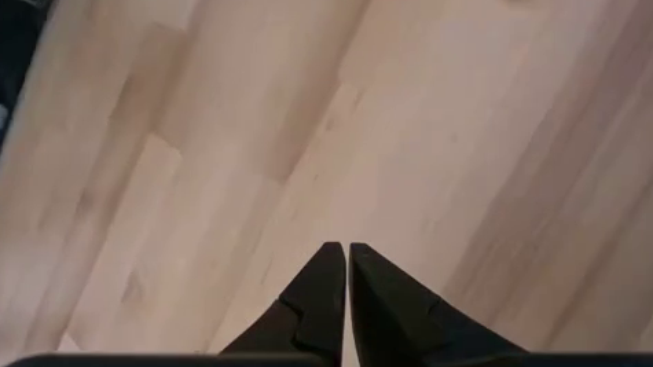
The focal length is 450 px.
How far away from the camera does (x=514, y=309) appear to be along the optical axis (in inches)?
8.29

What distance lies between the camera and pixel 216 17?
0.318 meters

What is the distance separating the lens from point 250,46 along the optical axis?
30.1 cm

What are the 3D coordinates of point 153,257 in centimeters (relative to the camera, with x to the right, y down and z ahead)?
(-13.0, 5.5, 32.7)

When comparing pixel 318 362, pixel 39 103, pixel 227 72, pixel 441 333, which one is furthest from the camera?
pixel 39 103

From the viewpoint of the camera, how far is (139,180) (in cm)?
34.2

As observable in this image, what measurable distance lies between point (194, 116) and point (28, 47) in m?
0.265

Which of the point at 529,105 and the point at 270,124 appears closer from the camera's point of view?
the point at 529,105

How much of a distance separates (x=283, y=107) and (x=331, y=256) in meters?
0.199

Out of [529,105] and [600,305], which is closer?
[600,305]

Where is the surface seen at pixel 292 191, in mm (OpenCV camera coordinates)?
(-21, 5, 275)

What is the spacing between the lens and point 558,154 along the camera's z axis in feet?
0.682

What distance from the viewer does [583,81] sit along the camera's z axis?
206mm

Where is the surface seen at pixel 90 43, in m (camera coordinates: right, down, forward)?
(-0.213, -0.126, 0.390)

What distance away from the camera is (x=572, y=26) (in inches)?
8.26

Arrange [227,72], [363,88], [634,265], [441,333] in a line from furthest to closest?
1. [227,72]
2. [363,88]
3. [634,265]
4. [441,333]

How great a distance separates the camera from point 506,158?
8.60 inches

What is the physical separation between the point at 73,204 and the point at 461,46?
1.113 ft

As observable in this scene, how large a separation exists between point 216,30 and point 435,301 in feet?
0.955

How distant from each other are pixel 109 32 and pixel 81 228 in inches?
6.77

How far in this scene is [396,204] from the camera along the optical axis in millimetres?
243

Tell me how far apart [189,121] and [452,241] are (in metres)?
0.204

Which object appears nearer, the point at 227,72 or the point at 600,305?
the point at 600,305
